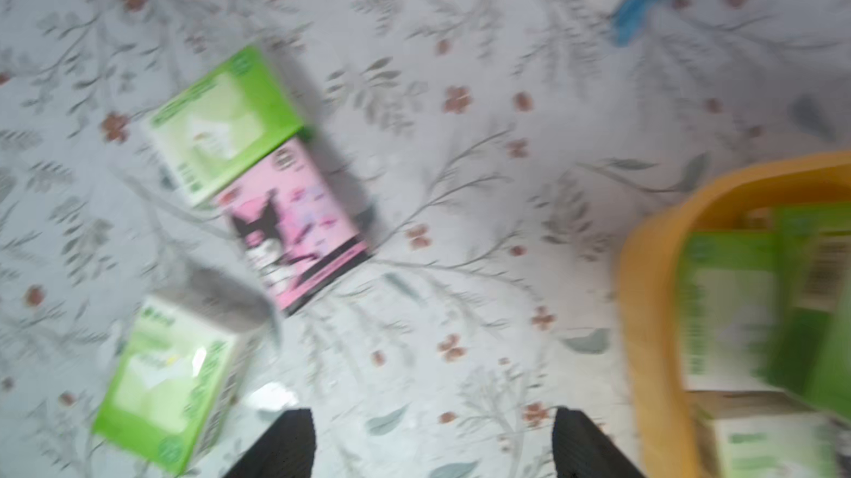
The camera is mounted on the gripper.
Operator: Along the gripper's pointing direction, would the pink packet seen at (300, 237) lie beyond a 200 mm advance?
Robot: no
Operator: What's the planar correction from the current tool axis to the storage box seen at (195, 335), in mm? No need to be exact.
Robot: 122 mm to the left, then 42 mm down
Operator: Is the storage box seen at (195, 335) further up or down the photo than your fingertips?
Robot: up
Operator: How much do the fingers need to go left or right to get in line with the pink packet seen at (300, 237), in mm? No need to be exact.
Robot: 69 mm to the left
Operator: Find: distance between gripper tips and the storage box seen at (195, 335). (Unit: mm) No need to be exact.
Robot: about 153 mm
